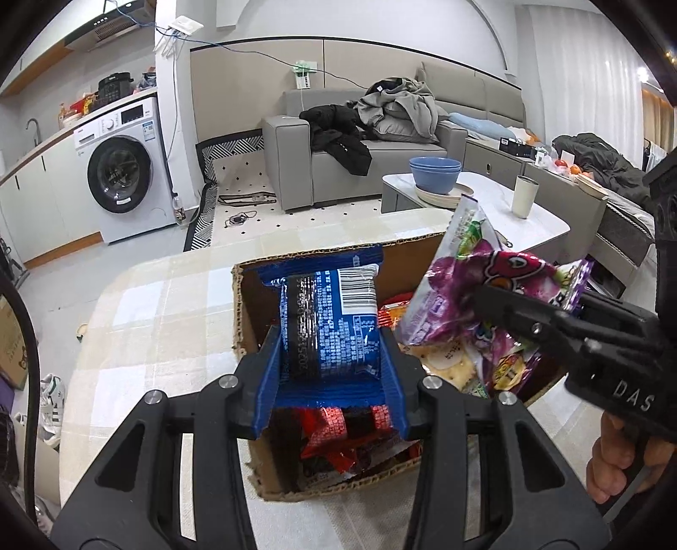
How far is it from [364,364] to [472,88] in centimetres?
360.4

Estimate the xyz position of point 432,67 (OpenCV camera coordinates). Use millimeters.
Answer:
(1125, -2187, 2104)

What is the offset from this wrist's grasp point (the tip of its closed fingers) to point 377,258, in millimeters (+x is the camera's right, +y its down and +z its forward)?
(26, -39, 9)

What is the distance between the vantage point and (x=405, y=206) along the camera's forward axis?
1.046 m

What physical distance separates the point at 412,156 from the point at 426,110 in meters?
0.472

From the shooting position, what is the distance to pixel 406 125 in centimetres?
191.9

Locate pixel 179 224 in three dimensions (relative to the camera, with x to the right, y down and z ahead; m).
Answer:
(-1.209, -0.327, 1.827)

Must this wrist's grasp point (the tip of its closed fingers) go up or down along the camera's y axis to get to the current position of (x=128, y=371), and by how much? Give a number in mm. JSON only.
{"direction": "down", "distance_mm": 112}

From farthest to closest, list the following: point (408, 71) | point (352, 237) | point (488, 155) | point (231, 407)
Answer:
point (408, 71) → point (488, 155) → point (352, 237) → point (231, 407)

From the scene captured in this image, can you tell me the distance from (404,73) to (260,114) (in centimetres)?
158.7

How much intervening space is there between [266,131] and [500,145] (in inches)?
69.81

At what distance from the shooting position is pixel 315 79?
2012 millimetres

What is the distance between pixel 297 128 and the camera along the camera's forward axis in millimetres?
1522

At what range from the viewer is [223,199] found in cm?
216.2

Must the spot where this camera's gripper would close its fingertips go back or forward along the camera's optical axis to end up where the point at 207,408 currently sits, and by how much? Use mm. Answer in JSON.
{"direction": "back", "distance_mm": 69}

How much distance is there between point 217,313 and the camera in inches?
14.05

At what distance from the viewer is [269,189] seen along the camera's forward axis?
2.313 meters

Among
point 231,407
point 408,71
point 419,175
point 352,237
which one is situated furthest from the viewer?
point 408,71

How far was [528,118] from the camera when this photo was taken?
105.11 inches

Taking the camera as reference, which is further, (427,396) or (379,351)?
(379,351)

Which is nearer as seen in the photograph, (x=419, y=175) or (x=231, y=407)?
(x=231, y=407)

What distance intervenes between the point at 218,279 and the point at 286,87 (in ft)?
7.597

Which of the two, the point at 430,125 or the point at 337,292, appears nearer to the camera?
the point at 337,292

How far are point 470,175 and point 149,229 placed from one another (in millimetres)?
2350

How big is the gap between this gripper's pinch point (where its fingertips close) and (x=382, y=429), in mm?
75

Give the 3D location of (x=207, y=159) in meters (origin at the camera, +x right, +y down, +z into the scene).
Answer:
(-1.201, -1.031, 2.190)

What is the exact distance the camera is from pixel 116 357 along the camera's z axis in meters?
0.273
